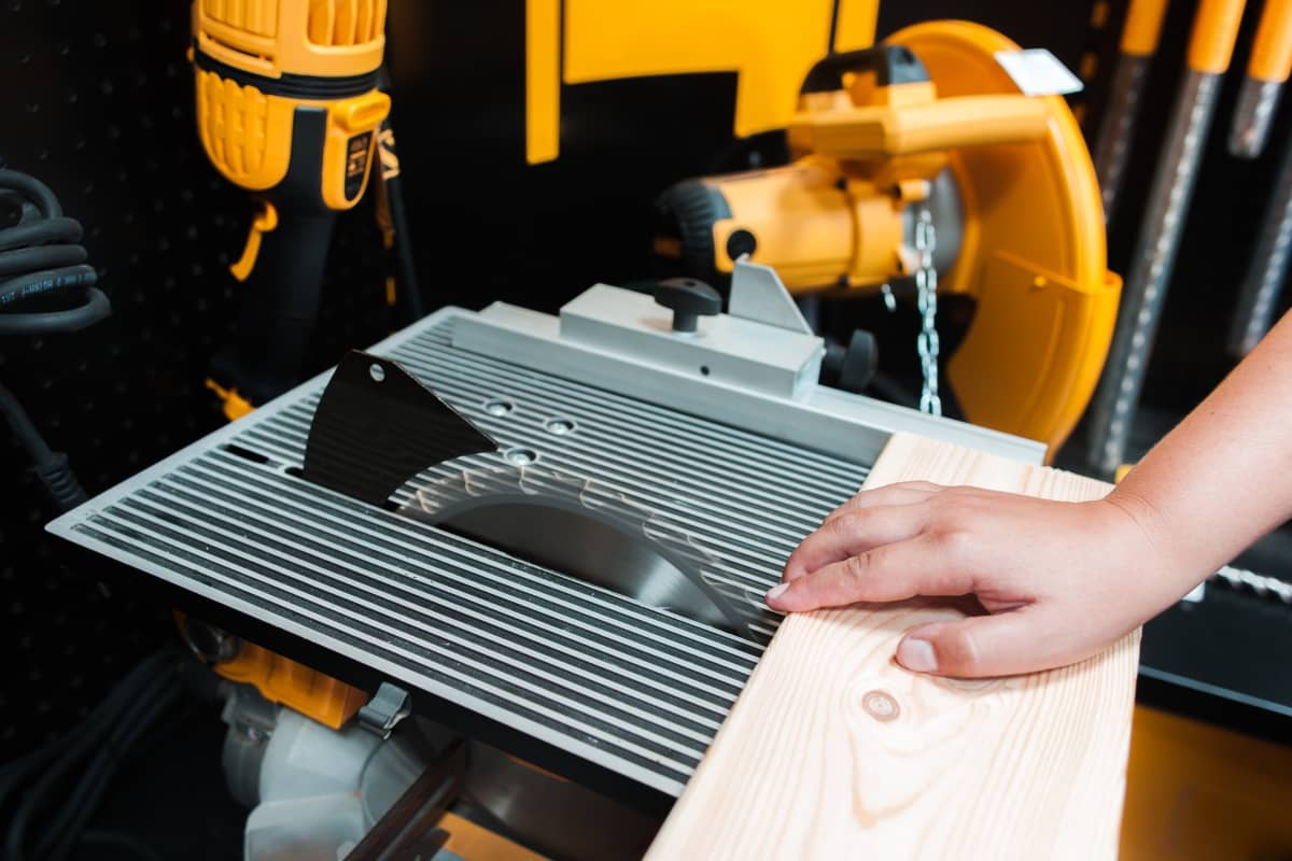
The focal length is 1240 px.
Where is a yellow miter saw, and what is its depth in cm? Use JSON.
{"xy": [935, 219], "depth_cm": 93.8}
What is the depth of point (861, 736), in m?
0.495
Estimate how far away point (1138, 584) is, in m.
0.522
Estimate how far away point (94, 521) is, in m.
0.604
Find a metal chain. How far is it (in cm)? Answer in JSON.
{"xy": [928, 310], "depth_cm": 86.8}
